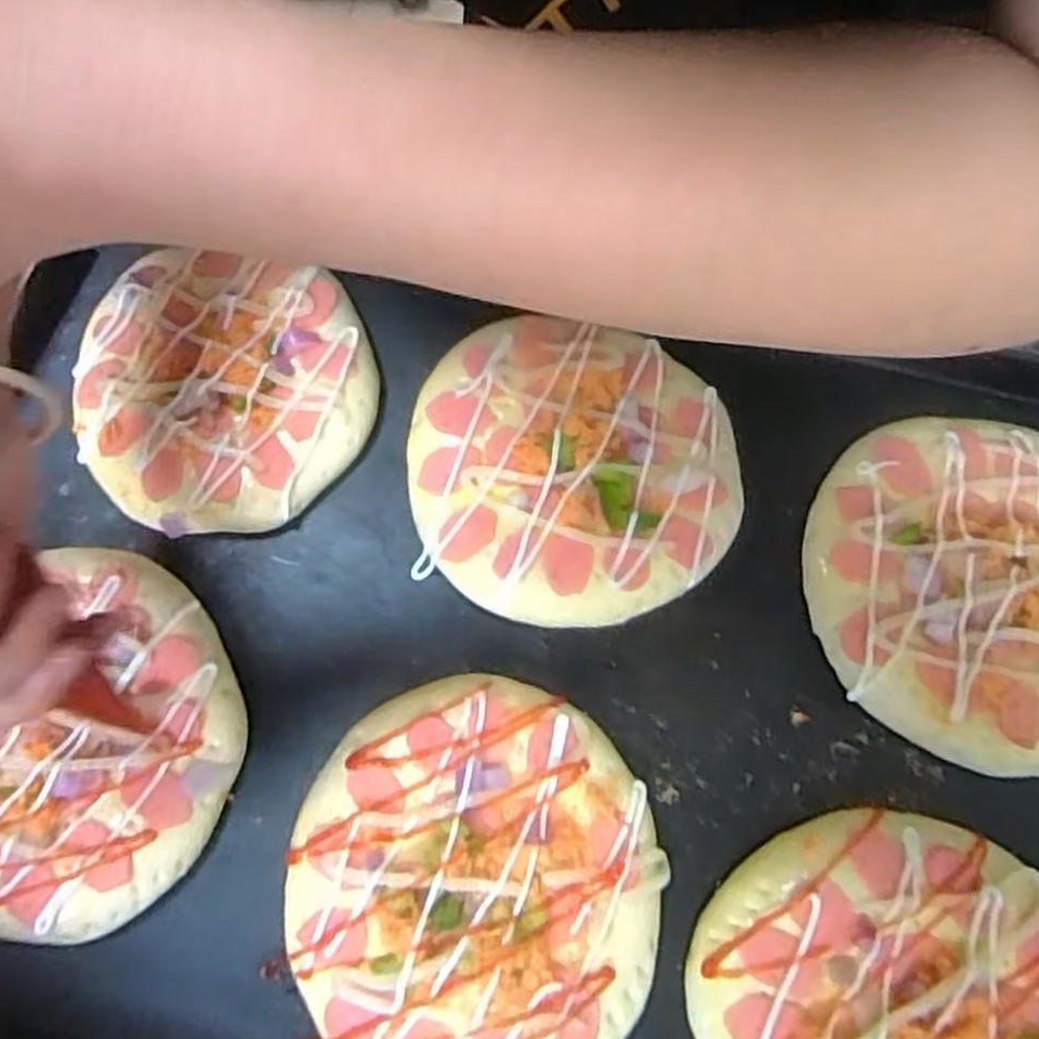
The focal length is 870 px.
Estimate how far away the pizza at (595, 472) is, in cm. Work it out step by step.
Edge pixels: (406, 472), (740, 472)
Real span ≈ 15.5 cm
Span in the image = 740 - 406 = 334 px
Depth = focal length · real span / span in the image = 870 · 15.5 / 334 = 40.4 cm
